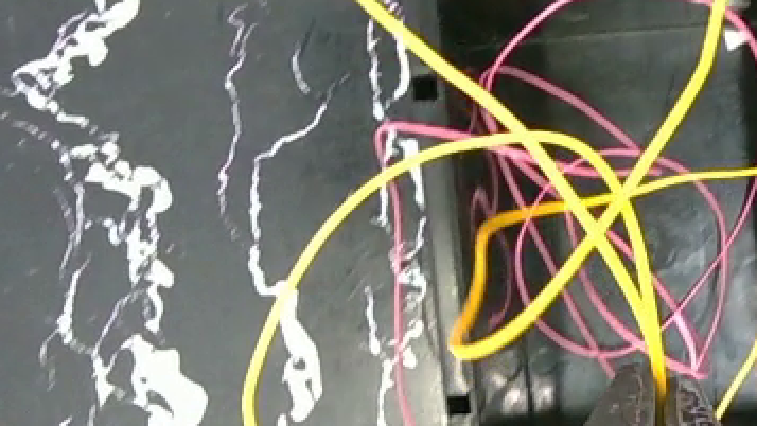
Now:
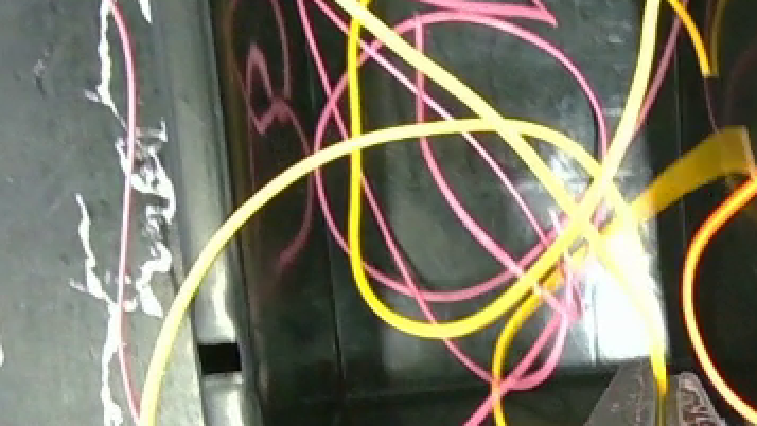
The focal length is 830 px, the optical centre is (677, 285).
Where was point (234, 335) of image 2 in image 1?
[466, 389]
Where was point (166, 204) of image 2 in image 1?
[419, 291]
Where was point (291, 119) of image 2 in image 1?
[500, 238]
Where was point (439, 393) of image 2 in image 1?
out of view
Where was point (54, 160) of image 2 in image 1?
[353, 263]
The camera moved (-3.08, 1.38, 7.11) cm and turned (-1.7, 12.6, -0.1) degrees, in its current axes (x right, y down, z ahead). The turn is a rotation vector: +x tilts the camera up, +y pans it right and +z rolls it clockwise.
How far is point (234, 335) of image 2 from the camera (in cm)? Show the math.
In image 1: (466, 389)
Lens distortion: small
With the camera's turn undone = (466, 389) rotated by (1.7, -12.6, 0.1) degrees = (258, 371)
Disparity in y = 371 - 335 = 36 px
Pixels from centre = 371 - 285 = 86 px
Depth = (focal length * move down - pixels from centre * move ahead) / disparity = (830 * 1.38 - 86 * 7.11) / 36 = (1145.4 - 611.46) / 36 = 533.94 / 36 = 14.8 cm
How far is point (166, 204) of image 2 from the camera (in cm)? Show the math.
In image 1: (419, 291)
Lens distortion: small
With the camera's turn undone = (419, 291) rotated by (1.7, -12.6, 0.1) degrees = (200, 265)
Disparity in y = 265 - 204 = 61 px
Pixels from centre = 265 - 285 = -20 px
Depth = (focal length * move down - pixels from centre * move ahead) / disparity = (830 * 1.38 - (-20) * 7.11) / 61 = (1145.4 - (-142.2)) / 61 = 1287.6 / 61 = 21.1 cm
